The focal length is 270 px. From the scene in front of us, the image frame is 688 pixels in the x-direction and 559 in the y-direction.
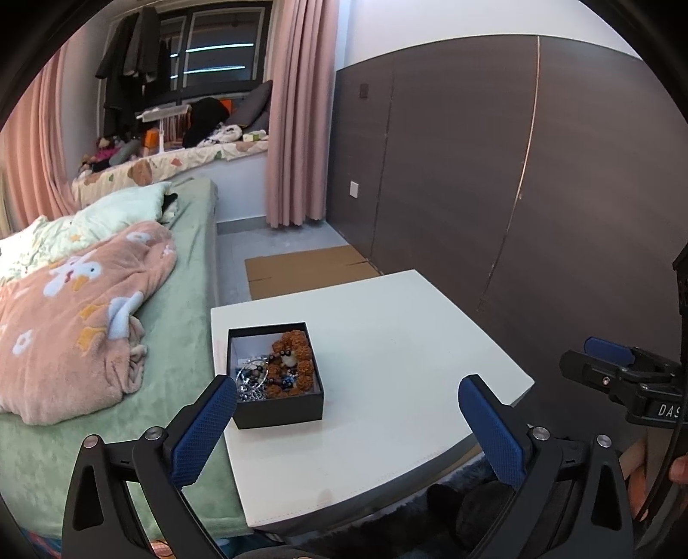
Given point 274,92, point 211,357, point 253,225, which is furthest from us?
point 253,225

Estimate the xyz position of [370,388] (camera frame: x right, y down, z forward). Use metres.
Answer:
(0.031, 0.119, 0.337)

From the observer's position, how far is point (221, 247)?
1.569 metres

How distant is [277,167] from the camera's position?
1464mm

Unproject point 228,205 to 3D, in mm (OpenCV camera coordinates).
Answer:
(-815, -647, 1624)

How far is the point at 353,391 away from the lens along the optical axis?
1.088 feet

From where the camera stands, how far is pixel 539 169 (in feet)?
1.682

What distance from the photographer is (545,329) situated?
1.983 feet

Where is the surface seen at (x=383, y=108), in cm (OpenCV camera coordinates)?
(18.1, -93.2, 104.5)

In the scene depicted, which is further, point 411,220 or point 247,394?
point 411,220

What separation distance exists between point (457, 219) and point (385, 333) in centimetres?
63.8

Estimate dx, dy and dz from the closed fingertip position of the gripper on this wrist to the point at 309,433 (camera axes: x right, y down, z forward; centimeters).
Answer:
(-4.2, 12.0, 14.6)

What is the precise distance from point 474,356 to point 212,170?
176.6cm

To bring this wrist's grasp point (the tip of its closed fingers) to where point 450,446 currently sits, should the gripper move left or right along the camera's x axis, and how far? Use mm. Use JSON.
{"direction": "right", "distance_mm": 125}

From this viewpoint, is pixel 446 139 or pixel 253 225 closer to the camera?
pixel 446 139

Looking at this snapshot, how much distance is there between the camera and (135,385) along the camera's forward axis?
0.272 metres

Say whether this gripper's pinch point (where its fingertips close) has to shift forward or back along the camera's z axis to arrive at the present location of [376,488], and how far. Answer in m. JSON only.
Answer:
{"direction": "forward", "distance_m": 0.100}

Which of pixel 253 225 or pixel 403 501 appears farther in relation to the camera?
pixel 253 225

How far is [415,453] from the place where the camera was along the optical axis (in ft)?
0.851

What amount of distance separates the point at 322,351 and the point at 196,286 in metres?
0.327

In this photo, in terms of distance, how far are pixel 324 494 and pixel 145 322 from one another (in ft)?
1.359

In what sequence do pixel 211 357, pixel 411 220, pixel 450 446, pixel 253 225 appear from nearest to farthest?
pixel 450 446 → pixel 211 357 → pixel 411 220 → pixel 253 225

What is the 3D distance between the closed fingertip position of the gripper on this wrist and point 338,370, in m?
0.238

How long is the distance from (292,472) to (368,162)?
4.603ft

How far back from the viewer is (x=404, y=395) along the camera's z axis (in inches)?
12.97

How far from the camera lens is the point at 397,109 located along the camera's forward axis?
95.6 centimetres

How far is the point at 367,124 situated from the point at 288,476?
4.876 feet
